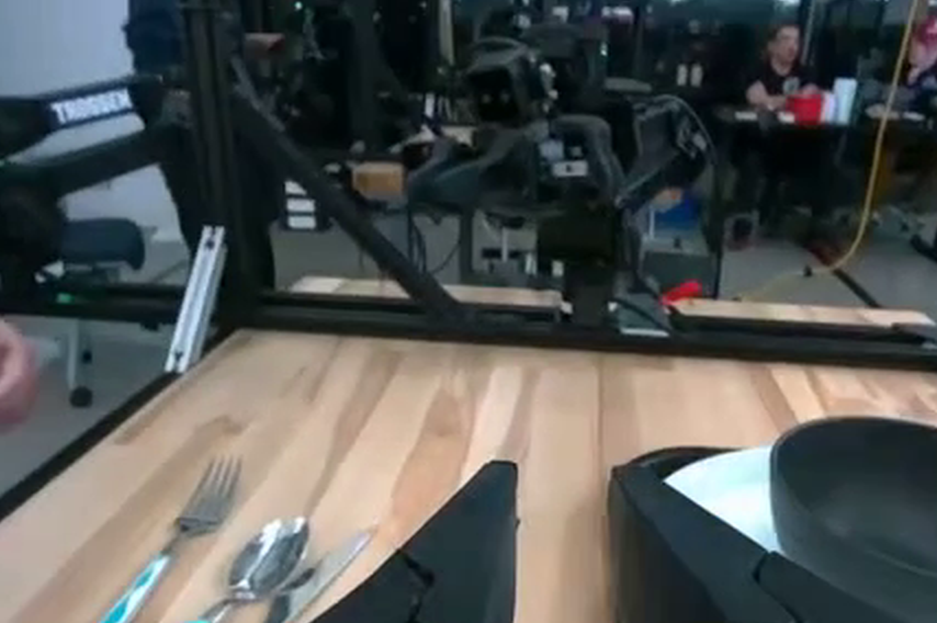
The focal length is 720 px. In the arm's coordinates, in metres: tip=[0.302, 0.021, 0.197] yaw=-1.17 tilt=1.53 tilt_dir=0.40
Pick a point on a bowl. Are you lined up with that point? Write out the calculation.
Bowl: pixel (924, 518)
Spot straight below the gripper: below the image
Gap right in the image ≈ 0.215 m
Gap up in the image ≈ 0.237 m
Image right, in the arm's axes = (cos(yaw), sin(yaw)) = (cos(-1.17), sin(-1.17)) = (0.390, -0.921)
Image up, in the arm's axes = (-sin(yaw), cos(yaw)) = (0.921, 0.390)
Move = gap right * image right + gap up * image up = 0.215 * (0.390, -0.921) + 0.237 * (0.921, 0.390) = (0.302, -0.106) m
New position = tip + move = (0.302, 0.021) + (0.302, -0.106) = (0.604, -0.085) m
Distance to move = sqrt(0.302^2 + (-0.106)^2) = 0.320 m
Lined up (within 0.02 m)? 0.320 >= 0.02, so no
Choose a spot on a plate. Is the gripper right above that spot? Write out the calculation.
Plate: pixel (725, 481)
Spot straight below the gripper: below the image
Gap right in the image ≈ 0.122 m
Gap up in the image ≈ 0.295 m
Image right, in the arm's axes = (cos(yaw), sin(yaw)) = (cos(-1.17), sin(-1.17)) = (0.390, -0.921)
Image up, in the arm's axes = (-sin(yaw), cos(yaw)) = (0.921, 0.390)
Move = gap right * image right + gap up * image up = 0.122 * (0.390, -0.921) + 0.295 * (0.921, 0.390) = (0.319, 0.003) m
New position = tip + move = (0.302, 0.021) + (0.319, 0.003) = (0.621, 0.024) m
Distance to move = sqrt(0.319^2 + 0.003^2) = 0.319 m
Lined up (within 0.02 m)? 0.319 >= 0.02, so no
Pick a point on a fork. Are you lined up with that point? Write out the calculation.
Fork: pixel (209, 505)
Spot straight below the gripper: below the image
Gap right in the image ≈ -0.209 m
Gap up in the image ≈ 0.301 m
Image right, in the arm's axes = (cos(yaw), sin(yaw)) = (cos(-1.17), sin(-1.17)) = (0.390, -0.921)
Image up, in the arm's axes = (-sin(yaw), cos(yaw)) = (0.921, 0.390)
Move = gap right * image right + gap up * image up = -0.209 * (0.390, -0.921) + 0.301 * (0.921, 0.390) = (0.196, 0.310) m
New position = tip + move = (0.302, 0.021) + (0.196, 0.310) = (0.498, 0.331) m
Distance to move = sqrt(0.196^2 + 0.310^2) = 0.367 m
Lined up (within 0.02 m)? 0.367 >= 0.02, so no
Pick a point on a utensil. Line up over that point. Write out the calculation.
Utensil: pixel (321, 573)
Spot straight below the gripper: below the image
Gap right in the image ≈ -0.121 m
Gap up in the image ≈ 0.239 m
Image right, in the arm's axes = (cos(yaw), sin(yaw)) = (cos(-1.17), sin(-1.17)) = (0.390, -0.921)
Image up, in the arm's axes = (-sin(yaw), cos(yaw)) = (0.921, 0.390)
Move = gap right * image right + gap up * image up = -0.121 * (0.390, -0.921) + 0.239 * (0.921, 0.390) = (0.173, 0.205) m
New position = tip + move = (0.302, 0.021) + (0.173, 0.205) = (0.475, 0.226) m
Distance to move = sqrt(0.173^2 + 0.205^2) = 0.268 m
Lined up already (within 0.02 m)? 0.268 >= 0.02, so no
